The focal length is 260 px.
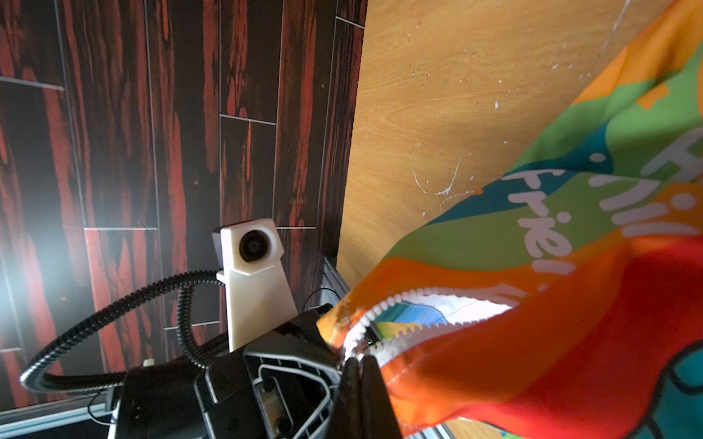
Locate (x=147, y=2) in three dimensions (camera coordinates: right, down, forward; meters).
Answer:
(-0.348, -0.346, 0.459)

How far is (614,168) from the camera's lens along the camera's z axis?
151 mm

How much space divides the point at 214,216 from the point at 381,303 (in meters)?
0.576

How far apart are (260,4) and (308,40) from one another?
0.341 feet

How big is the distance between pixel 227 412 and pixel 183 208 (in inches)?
20.34

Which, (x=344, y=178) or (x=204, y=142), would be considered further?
(x=344, y=178)

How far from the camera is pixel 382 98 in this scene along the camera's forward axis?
464 millimetres

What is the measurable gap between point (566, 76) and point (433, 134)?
0.154 m

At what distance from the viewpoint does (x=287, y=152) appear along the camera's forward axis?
618 millimetres

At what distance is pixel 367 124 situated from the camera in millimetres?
517

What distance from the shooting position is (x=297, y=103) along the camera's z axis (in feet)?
1.960

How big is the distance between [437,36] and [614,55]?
0.210 metres

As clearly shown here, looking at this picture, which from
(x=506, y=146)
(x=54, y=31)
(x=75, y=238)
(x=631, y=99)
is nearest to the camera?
(x=631, y=99)

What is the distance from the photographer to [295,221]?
671 mm

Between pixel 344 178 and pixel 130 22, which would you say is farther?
pixel 344 178

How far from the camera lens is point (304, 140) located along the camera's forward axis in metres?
0.626

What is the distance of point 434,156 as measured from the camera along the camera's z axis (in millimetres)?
343

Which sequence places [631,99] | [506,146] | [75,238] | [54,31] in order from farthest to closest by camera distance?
1. [75,238]
2. [54,31]
3. [506,146]
4. [631,99]

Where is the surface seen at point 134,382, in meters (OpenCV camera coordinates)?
(-0.158, 0.111, 0.197)

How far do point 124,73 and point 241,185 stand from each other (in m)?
0.259

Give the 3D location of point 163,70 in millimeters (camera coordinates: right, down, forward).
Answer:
(-343, -256, 491)

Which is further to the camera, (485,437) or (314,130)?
(314,130)

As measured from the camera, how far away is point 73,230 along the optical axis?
50.3 cm
